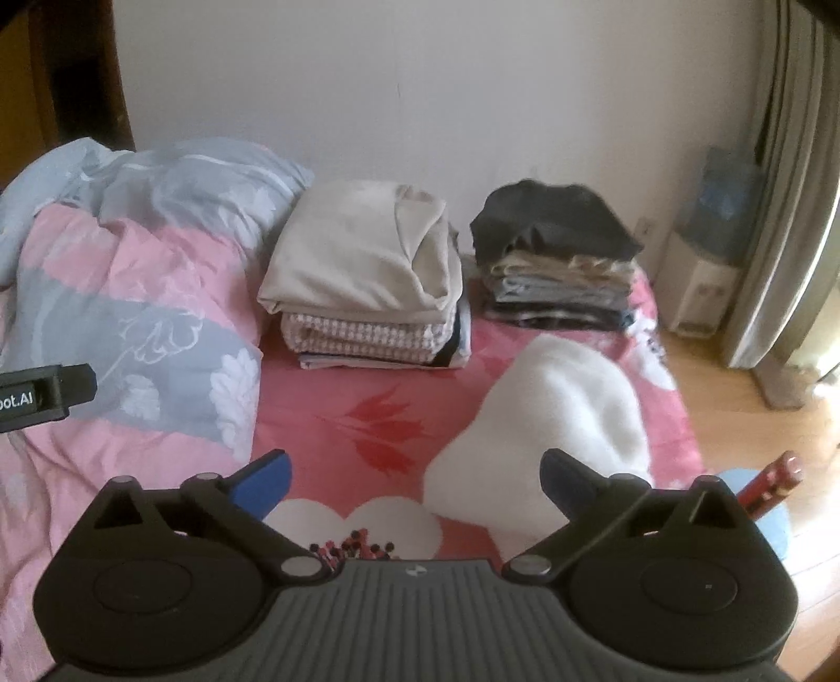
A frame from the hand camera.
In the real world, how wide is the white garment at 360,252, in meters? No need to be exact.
Maybe 0.23 meters.
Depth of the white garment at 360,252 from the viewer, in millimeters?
Somewhere near 447 millimeters.
